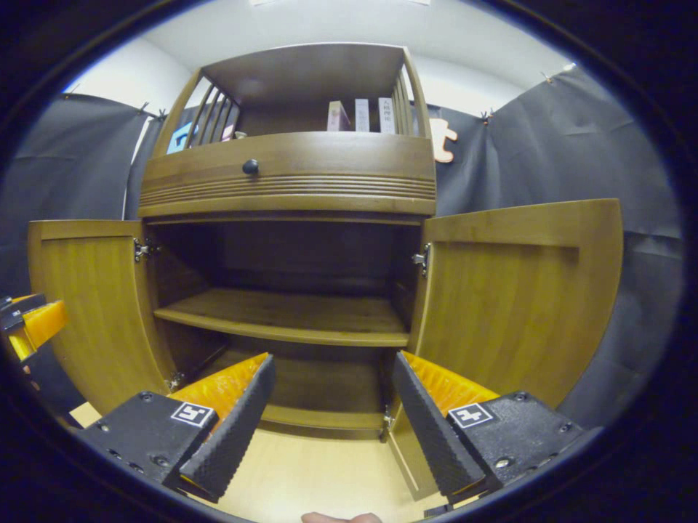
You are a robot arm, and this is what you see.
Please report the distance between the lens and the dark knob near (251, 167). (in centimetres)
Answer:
~29.4cm.
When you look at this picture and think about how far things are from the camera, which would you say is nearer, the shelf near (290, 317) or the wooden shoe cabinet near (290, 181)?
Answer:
The wooden shoe cabinet.
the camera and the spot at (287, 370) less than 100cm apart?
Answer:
Yes.
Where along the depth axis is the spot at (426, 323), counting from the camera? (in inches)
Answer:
~12.1in.
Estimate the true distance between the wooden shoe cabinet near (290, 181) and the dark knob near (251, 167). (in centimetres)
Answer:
~6.7cm.
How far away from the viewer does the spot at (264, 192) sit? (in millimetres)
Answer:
~307mm.
